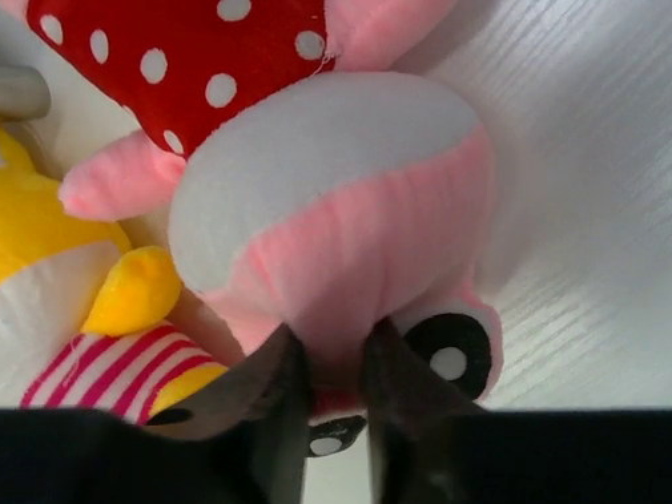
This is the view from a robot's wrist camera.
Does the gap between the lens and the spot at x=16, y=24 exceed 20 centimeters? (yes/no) Yes.
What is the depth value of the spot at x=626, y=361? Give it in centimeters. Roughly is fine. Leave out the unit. 18
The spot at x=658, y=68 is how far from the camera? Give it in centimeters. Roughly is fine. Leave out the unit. 15
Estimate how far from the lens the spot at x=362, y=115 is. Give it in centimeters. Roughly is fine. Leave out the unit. 12
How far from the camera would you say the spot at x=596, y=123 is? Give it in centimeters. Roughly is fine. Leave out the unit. 16
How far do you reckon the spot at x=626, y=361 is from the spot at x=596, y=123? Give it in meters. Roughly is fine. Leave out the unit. 0.08
